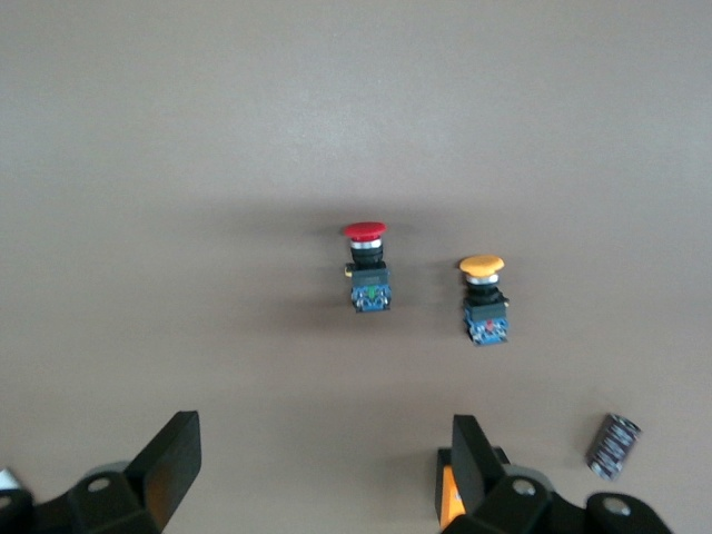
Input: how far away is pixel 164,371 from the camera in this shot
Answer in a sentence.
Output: From the lens, pixel 164,371 is about 42.7 centimetres away.
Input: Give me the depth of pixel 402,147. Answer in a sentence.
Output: In camera coordinates, pixel 402,147 has a depth of 38.3 centimetres.
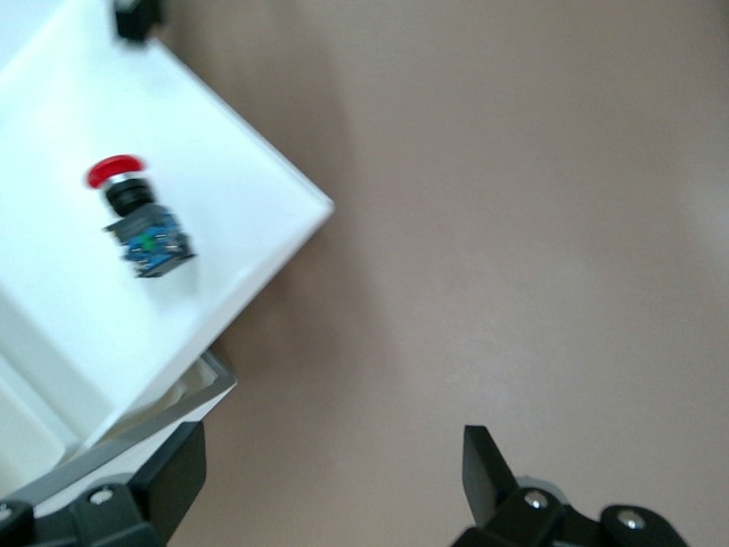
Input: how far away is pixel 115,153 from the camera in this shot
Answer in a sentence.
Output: From the lens, pixel 115,153 is about 31.2 centimetres away.
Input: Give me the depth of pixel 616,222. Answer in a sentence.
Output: In camera coordinates, pixel 616,222 has a depth of 42.0 centimetres.
